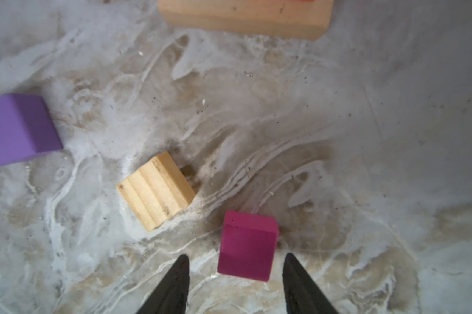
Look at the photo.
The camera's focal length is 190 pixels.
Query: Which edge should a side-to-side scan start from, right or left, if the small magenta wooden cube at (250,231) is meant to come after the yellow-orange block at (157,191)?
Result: Left.
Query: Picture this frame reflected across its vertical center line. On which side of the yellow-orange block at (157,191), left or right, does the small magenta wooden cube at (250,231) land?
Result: Left.
